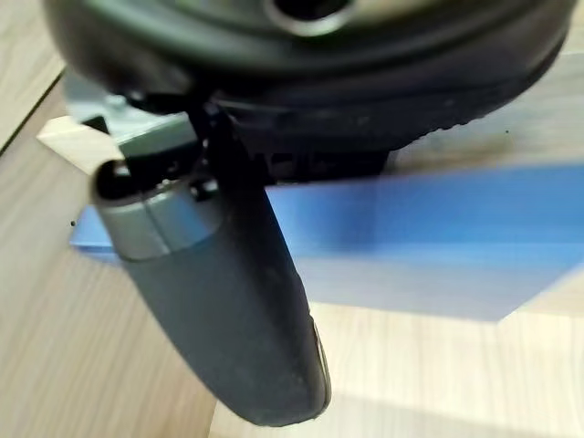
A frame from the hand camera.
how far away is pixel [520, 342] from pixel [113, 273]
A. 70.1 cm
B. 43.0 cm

B

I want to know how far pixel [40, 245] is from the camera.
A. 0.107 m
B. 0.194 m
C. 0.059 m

B

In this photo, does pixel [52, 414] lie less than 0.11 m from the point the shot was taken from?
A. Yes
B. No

B

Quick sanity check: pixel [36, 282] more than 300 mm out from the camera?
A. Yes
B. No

B

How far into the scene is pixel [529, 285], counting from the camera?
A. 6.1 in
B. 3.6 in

A

